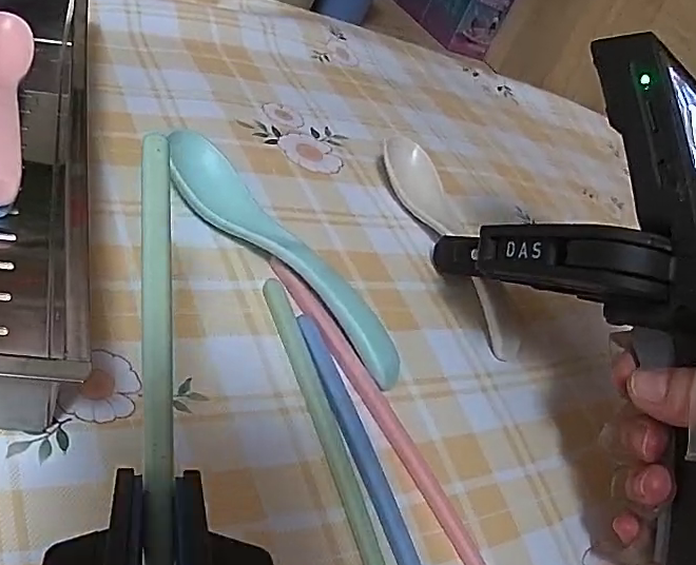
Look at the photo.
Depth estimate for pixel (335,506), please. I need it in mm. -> approx. 211 millimetres
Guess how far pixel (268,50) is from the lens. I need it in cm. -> approx. 45.3 centimetres
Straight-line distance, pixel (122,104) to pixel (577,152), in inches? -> approx. 18.0 inches
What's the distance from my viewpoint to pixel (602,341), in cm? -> approx. 37.2 centimetres
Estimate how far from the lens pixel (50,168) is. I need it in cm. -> approx. 26.3 centimetres
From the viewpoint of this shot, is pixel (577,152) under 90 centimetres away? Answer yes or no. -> yes
